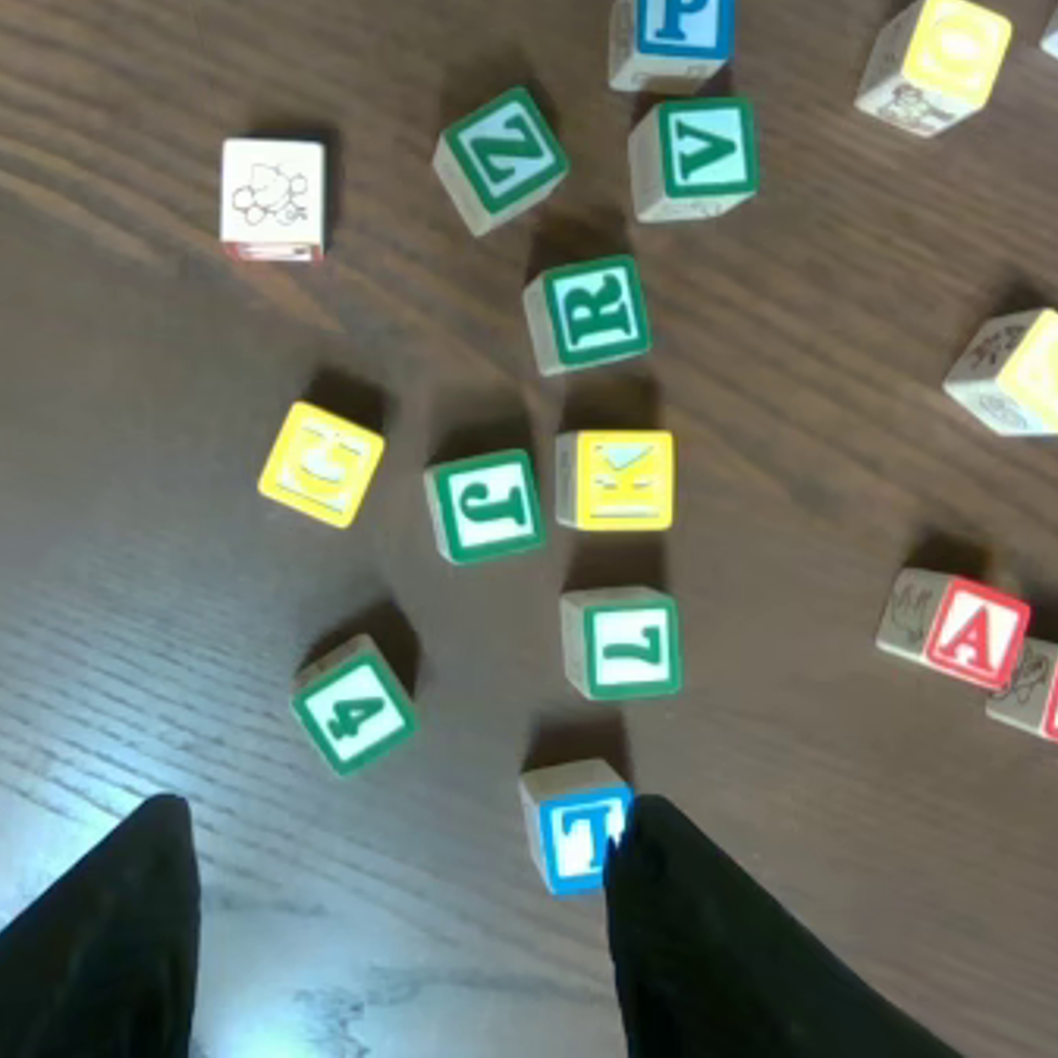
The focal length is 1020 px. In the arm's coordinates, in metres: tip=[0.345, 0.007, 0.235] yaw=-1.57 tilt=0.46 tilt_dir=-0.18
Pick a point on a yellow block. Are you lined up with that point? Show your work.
Yellow block: at (315, 472)
Spot straight below the gripper: (326, 593)
Gap right in the image ≈ -0.005 m
Gap up in the image ≈ 0.039 m
Image right, in the arm's axes = (cos(yaw), sin(yaw)) = (cos(-1.57), sin(-1.57)) = (0.001, -1.000)
Image up, in the arm's axes = (-sin(yaw), cos(yaw)) = (1.000, 0.001)
Move = gap right · image right + gap up · image up = -0.005 · (0.001, -1.000) + 0.039 · (1.000, 0.001) = (0.039, 0.005) m
Target = tip + move = (0.345, 0.007) + (0.039, 0.005) = (0.384, 0.012) m
Distance to move = √(0.039² + 0.005²) = 0.039 m
Lined up (within 0.02 m)? 0.039 ≥ 0.02, so no
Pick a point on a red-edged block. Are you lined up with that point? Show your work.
Red-edged block: at (977, 620)
Spot straight below the gripper: (326, 593)
Gap right in the image ≈ 0.205 m
Gap up in the image ≈ -0.005 m
Image right, in the arm's axes = (cos(yaw), sin(yaw)) = (cos(-1.57), sin(-1.57)) = (0.001, -1.000)
Image up, in the arm's axes = (-sin(yaw), cos(yaw)) = (1.000, 0.001)
Move = gap right · image right + gap up · image up = 0.205 · (0.001, -1.000) + (-0.005) · (1.000, 0.001) = (-0.005, -0.205) m
Target = tip + move = (0.345, 0.007) + (-0.005, -0.205) = (0.340, -0.198) m
Distance to move = √((-0.005)² + (-0.205)²) = 0.205 m
Lined up (within 0.02 m)? 0.205 ≥ 0.02, so no
